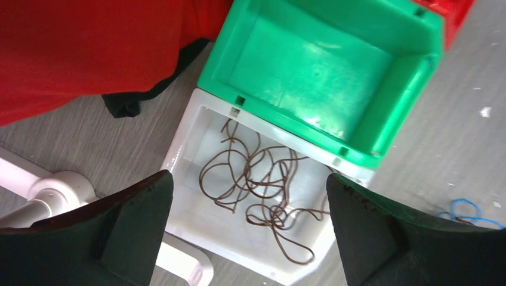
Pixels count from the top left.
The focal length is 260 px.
With respect to the image's vertical axis, is the green bin at (320, 64) displaced down or up from the white bin at (203, 223)?
Answer: up
To bring the white bin at (203, 223) to the green bin at (320, 64), is the motion to the right or to the left in the image?
Answer: right
